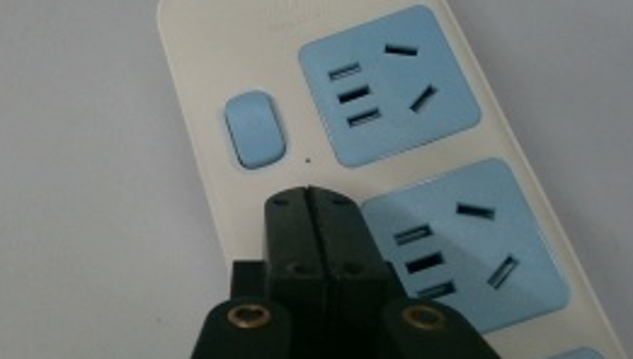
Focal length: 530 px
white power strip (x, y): (369,144)
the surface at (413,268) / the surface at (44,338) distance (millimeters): 103
